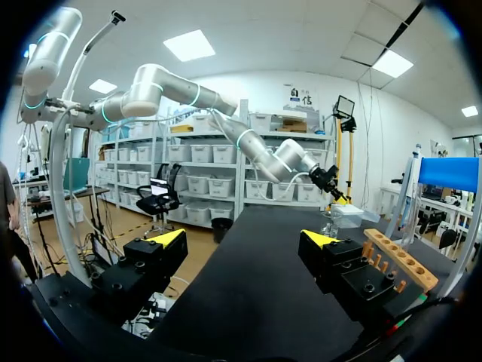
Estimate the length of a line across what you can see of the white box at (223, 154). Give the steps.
Actual span ≈ 29.3 cm
Edges: (213, 154), (236, 154)
Apparent span = 236 - 213 = 23 px
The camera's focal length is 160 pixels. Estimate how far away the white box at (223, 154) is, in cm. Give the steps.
Distance from the camera = focal length × actual span / apparent span = 160 × 29.3 / 23 = 203.8 cm
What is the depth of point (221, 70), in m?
2.363
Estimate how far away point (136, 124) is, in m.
2.285
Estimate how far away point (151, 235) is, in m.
1.712
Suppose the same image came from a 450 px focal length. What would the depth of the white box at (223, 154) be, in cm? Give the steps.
Distance from the camera = focal length × actual span / apparent span = 450 × 29.3 / 23 = 573.3 cm
